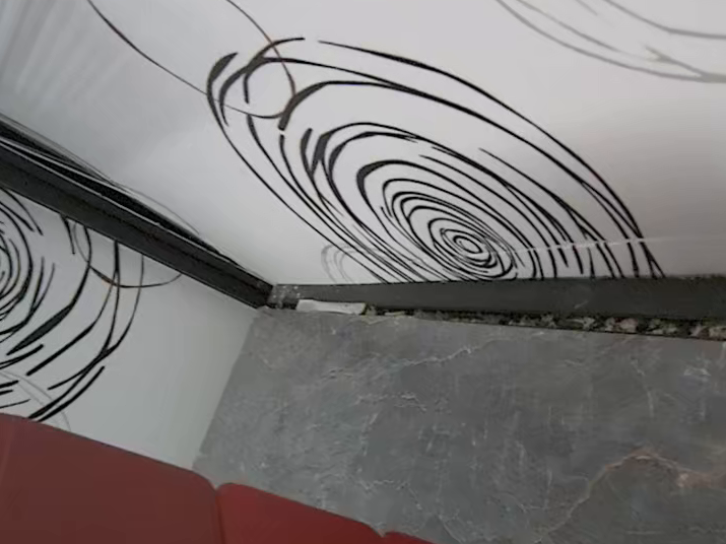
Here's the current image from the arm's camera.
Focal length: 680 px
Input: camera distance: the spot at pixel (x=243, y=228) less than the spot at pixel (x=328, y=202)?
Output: nope
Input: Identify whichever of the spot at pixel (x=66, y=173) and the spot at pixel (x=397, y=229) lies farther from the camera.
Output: the spot at pixel (x=66, y=173)
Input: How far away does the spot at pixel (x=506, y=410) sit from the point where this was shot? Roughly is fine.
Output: 0.38 m, roughly.
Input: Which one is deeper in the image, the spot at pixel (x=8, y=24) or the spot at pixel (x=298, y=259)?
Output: The spot at pixel (x=298, y=259) lies farther out.
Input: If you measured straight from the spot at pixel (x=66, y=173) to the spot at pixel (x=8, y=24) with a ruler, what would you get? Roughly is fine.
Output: That's roughly 0.27 m.
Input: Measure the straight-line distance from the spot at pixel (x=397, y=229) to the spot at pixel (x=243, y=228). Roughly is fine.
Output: The distance is about 0.24 m.
